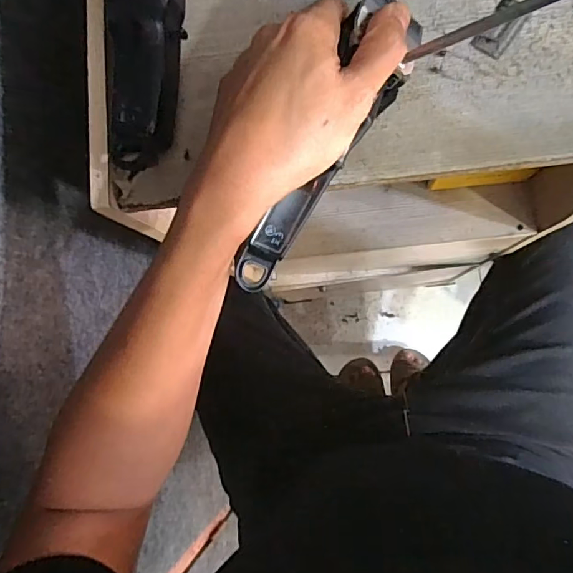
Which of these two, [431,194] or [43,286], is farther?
[431,194]

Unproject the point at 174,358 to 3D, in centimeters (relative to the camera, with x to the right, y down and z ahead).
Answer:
(-6.4, 4.2, 29.6)

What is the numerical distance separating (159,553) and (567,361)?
23.34 inches

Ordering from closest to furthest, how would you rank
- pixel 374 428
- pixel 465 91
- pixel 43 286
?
pixel 465 91 < pixel 43 286 < pixel 374 428

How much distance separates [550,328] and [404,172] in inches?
15.91

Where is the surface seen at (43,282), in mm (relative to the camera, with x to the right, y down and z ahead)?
(-235, -5, 497)

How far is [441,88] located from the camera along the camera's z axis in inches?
12.25

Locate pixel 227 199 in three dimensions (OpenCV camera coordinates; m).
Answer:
(-0.029, -0.044, 0.245)

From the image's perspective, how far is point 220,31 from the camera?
33.9 centimetres

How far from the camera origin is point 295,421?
0.591 metres

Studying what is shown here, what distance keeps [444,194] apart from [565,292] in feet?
0.696

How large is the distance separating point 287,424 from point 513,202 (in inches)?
14.77

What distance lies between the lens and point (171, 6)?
313 millimetres

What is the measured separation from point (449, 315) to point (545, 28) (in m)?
0.908

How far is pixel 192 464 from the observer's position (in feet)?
2.759

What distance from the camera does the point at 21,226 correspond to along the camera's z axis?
47.4 cm

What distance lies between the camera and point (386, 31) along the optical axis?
243mm

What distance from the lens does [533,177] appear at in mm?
552

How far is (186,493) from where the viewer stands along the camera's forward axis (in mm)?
814

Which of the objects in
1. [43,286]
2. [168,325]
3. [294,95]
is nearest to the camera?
[294,95]

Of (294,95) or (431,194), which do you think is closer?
(294,95)

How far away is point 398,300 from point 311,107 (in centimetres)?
99.2

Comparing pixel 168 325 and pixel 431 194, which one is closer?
pixel 168 325
